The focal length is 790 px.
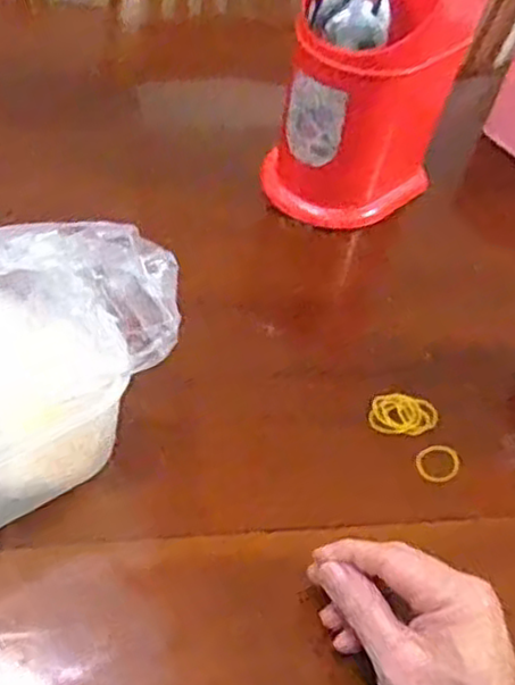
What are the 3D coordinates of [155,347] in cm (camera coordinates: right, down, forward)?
(-5.4, 0.3, 41.1)

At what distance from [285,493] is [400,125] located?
20.36 inches

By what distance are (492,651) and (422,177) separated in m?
0.42

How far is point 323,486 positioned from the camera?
997mm

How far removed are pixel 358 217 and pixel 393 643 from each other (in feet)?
1.29

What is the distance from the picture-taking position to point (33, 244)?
1.386 ft

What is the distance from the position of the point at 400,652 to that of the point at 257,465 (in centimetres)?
62.2

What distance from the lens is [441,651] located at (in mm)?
395

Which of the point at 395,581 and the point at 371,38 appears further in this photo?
the point at 371,38

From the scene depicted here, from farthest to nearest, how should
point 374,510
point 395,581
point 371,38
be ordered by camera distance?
point 374,510 > point 371,38 > point 395,581

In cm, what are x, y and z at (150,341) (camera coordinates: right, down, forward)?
(-5.6, 0.0, 41.0)

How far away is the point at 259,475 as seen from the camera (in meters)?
1.02

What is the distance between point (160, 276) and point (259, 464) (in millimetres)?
635

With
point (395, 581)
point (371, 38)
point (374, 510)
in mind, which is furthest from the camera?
point (374, 510)

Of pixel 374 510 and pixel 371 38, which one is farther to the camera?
pixel 374 510

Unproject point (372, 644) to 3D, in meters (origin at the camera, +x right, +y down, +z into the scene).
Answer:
(0.059, 0.157, 0.411)

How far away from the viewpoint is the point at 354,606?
42.4 cm

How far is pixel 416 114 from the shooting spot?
2.152 ft

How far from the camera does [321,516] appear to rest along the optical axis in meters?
1.00

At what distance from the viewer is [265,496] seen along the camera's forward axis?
102.5 cm

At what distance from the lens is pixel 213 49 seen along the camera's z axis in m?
1.13

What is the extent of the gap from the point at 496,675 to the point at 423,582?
0.05 metres
